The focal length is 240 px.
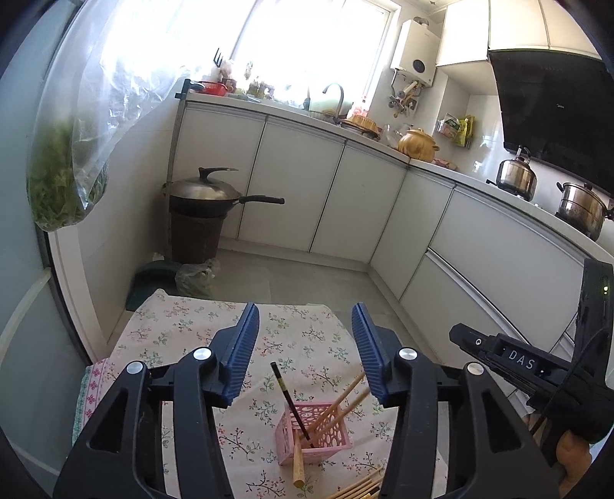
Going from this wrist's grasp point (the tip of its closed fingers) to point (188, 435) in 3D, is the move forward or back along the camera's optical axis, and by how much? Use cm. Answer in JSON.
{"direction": "back", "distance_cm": 8.7}

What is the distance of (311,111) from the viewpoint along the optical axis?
1335 mm

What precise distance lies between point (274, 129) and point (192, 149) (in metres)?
0.395

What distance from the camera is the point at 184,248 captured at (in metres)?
0.897

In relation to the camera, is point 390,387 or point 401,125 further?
point 401,125

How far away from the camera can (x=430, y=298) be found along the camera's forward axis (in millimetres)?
930

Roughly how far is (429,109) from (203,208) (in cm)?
167.8

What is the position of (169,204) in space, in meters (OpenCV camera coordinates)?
(-0.489, -0.165, 0.724)

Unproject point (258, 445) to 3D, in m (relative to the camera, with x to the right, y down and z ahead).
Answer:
(-0.074, 0.295, 0.263)

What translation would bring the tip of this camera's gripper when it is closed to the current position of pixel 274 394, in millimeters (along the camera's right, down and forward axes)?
(-57, 214, 224)

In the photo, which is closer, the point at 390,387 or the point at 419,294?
the point at 390,387

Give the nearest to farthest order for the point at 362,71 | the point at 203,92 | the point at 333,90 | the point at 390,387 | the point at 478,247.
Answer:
the point at 390,387 < the point at 478,247 < the point at 203,92 < the point at 333,90 < the point at 362,71

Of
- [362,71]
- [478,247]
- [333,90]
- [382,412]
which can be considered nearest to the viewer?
[382,412]

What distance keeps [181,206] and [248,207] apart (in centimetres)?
40.6

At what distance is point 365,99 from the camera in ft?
4.928

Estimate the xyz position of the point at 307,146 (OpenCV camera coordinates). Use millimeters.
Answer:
(3, -500, 1056)

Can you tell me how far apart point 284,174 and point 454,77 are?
1.483m

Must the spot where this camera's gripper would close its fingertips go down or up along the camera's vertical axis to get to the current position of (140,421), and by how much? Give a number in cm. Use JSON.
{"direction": "down", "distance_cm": 1.7}

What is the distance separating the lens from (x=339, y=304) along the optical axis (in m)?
1.137

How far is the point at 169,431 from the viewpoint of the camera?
22.8cm

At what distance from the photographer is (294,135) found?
102.1cm

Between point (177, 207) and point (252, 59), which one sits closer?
point (177, 207)

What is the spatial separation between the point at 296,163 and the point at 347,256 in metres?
0.633

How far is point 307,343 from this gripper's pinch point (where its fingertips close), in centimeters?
39.6

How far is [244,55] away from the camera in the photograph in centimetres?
123.6

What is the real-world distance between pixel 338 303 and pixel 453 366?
2.071 feet

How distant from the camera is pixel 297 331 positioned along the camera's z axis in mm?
514
